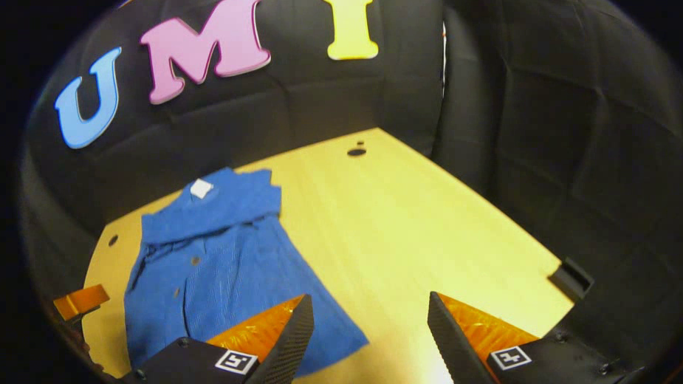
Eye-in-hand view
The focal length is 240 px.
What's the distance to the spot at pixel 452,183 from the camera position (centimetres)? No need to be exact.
Roughly 47 cm.
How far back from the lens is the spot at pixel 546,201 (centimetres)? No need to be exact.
Around 56 cm.
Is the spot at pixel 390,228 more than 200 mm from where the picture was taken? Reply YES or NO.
YES
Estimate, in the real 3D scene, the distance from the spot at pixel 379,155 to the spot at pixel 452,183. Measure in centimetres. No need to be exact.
Just about 22 cm.
